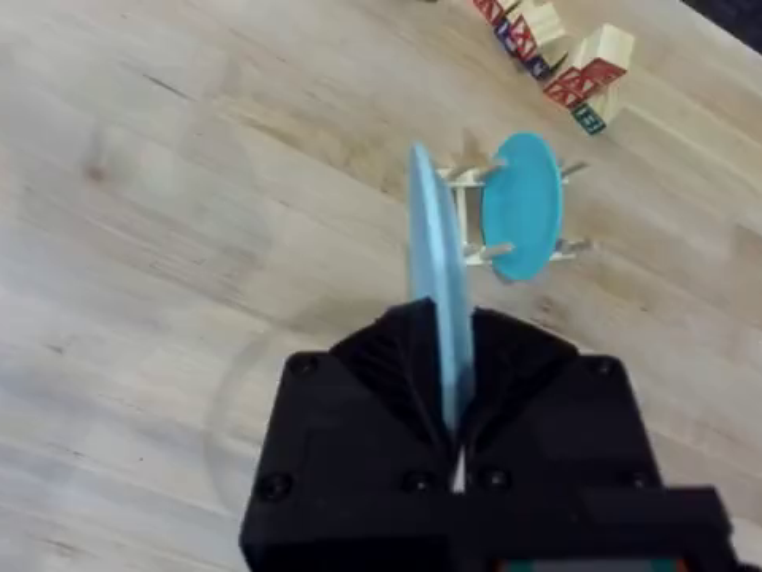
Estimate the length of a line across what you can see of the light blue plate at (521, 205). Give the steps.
Physical span: about 11.2 cm
Edges: (522, 134), (522, 280)
Span in the image = 280 - 134 = 146 px
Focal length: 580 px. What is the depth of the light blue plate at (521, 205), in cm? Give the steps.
Depth = focal length * physical span / span in the image = 580 * 11.2 / 146 = 44.5 cm
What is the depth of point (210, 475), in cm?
44.2
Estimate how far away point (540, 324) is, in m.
0.525
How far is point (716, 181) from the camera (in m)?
0.587
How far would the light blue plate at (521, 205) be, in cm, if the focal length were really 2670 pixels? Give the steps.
Depth = focal length * physical span / span in the image = 2670 * 11.2 / 146 = 204.8 cm
